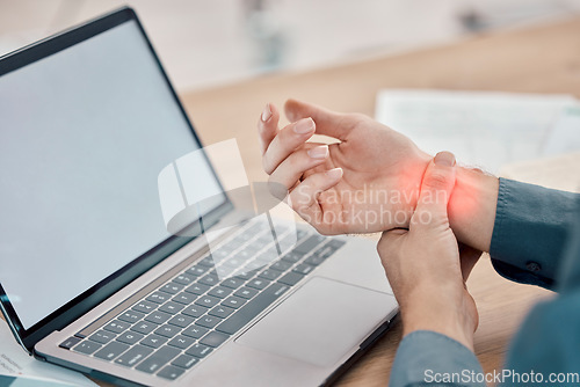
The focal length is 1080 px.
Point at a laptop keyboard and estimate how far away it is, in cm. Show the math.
Position in the image: (205, 301)
Edge pixels: (103, 359), (335, 239)
Apparent span = √((335 − 103)² + (359 − 239)²) = 261 px
True span ≈ 20.8 cm
Depth = focal length × true span ÷ apparent span = 1080 × 20.8 ÷ 261 = 86.1 cm
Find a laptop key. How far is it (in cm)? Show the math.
Position in the image: (252, 308)
Edge pixels: (222, 331), (287, 285)
Apparent span = √((287 − 222)² + (331 − 285)²) = 80 px
True span ≈ 6.3 cm
Depth = focal length × true span ÷ apparent span = 1080 × 6.3 ÷ 80 = 85.0 cm
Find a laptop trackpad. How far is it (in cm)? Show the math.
Position in the image: (319, 322)
Edge pixels: (237, 342), (392, 301)
Apparent span = √((392 − 237)² + (342 − 301)²) = 160 px
True span ≈ 12.4 cm
Depth = focal length × true span ÷ apparent span = 1080 × 12.4 ÷ 160 = 83.7 cm
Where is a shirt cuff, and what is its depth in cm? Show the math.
Position in the image: (530, 232)
Edge pixels: (524, 283), (536, 185)
Apparent span = √((536 − 524)² + (283 − 185)²) = 99 px
True span ≈ 7.8 cm
Depth = focal length × true span ÷ apparent span = 1080 × 7.8 ÷ 99 = 85.1 cm
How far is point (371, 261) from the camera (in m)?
0.912
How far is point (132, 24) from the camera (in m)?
0.970
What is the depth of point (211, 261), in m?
0.918
